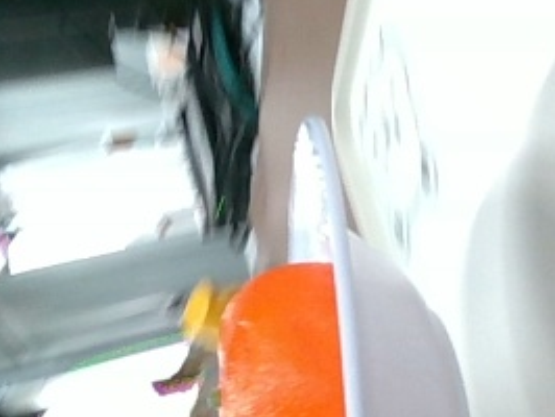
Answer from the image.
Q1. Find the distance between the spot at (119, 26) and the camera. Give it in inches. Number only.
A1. 38.0

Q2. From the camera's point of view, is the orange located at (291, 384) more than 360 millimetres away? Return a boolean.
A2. false

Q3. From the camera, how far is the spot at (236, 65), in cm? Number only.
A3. 93.0

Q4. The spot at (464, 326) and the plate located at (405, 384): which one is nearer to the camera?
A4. plate located at (405, 384)

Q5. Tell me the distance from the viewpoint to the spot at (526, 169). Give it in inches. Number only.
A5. 10.9

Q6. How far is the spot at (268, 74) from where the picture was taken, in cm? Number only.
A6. 79.2

